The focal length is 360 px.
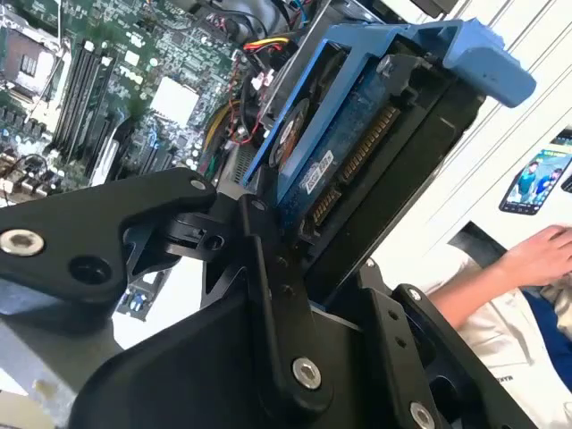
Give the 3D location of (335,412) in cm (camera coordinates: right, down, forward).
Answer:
(1.0, 3.9, 6.8)

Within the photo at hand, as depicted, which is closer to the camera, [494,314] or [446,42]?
[446,42]

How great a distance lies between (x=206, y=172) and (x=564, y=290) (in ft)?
2.616

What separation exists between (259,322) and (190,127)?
40.1cm

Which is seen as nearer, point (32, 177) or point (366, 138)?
point (366, 138)

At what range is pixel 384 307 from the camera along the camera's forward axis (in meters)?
0.096

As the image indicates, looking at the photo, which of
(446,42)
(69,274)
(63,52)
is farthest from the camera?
(63,52)

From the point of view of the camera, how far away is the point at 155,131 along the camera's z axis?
43.9 centimetres

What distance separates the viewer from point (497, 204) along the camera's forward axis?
0.627 meters

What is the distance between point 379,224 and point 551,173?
0.651 meters

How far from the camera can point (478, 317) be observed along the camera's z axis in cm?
70.6

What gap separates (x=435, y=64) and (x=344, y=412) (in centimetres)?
8.5

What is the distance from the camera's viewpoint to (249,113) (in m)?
0.368

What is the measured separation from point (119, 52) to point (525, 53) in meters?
0.468

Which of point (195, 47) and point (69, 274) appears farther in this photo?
point (195, 47)

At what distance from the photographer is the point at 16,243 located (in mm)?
63

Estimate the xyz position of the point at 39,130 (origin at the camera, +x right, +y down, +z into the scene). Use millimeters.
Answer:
(-305, -102, 436)

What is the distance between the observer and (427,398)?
0.074m

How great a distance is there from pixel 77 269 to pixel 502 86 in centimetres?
10.2

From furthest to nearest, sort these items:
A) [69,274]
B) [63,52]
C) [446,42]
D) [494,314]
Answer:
[494,314]
[63,52]
[446,42]
[69,274]

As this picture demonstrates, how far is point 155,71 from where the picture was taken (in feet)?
1.315

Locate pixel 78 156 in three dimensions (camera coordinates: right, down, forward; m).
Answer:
(-0.261, -0.071, 0.444)

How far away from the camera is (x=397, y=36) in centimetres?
10.9
